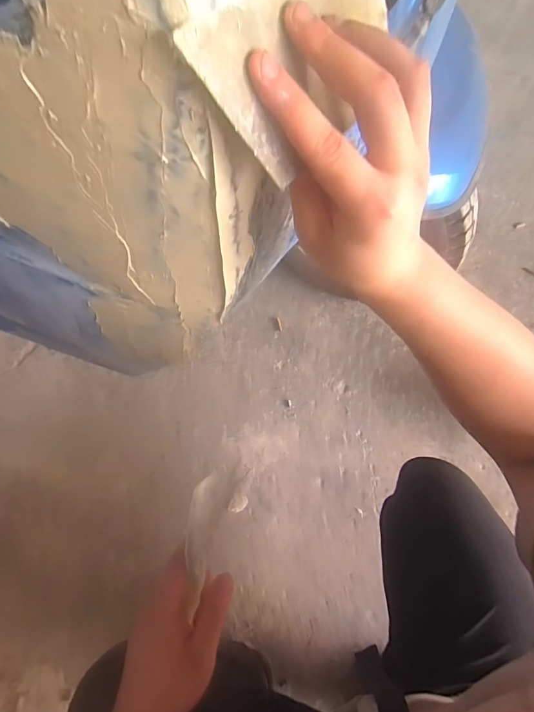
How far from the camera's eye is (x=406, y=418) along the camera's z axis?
99.4cm

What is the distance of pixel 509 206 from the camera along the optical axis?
1276mm

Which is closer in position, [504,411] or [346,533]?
[504,411]

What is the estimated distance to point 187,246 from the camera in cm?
26.6

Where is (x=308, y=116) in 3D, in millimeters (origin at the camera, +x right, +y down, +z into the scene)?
(20, -110, 179)

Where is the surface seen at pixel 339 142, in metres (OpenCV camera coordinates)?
(0.035, -0.102, 0.186)

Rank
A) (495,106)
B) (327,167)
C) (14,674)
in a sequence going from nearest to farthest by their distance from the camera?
(327,167) < (14,674) < (495,106)

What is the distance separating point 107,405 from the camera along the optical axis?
105.3 centimetres

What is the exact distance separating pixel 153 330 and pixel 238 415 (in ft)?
2.108

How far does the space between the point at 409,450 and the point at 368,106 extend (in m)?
0.896

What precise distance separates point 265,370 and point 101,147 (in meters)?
0.885

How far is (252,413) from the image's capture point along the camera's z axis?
3.353ft

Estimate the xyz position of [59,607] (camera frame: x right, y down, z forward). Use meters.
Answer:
(-0.449, 0.548, 0.879)

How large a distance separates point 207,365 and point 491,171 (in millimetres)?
1245

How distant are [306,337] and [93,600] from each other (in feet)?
2.621

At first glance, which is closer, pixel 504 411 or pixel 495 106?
pixel 504 411

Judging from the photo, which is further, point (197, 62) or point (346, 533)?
point (346, 533)

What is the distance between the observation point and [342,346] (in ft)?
3.573

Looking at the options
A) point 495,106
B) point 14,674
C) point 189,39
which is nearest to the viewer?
point 189,39

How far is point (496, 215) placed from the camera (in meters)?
1.255

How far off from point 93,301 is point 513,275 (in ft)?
4.042

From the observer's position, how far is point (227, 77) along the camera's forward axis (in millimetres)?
165

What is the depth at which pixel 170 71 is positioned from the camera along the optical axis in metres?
0.164
